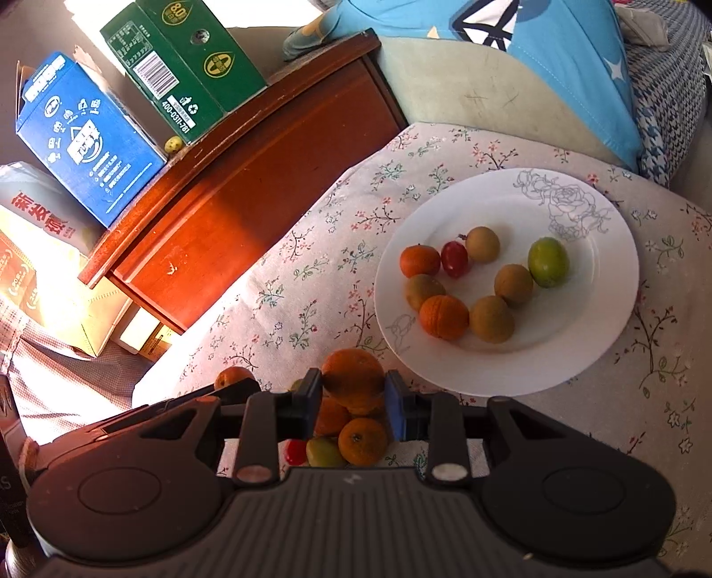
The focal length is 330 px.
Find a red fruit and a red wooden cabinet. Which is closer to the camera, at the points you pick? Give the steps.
Red fruit: at (455, 259), depth: about 23.4 cm
Red wooden cabinet: at (249, 196), depth: about 38.9 cm
Depths: 23.4 < 38.9
Closer to the camera: red fruit
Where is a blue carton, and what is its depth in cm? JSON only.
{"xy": [89, 142], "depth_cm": 31.1}
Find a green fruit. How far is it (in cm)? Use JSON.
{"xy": [325, 451], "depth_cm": 19.7}
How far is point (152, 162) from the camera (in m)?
0.379
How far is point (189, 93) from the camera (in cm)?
27.5
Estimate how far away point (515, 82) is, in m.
0.237
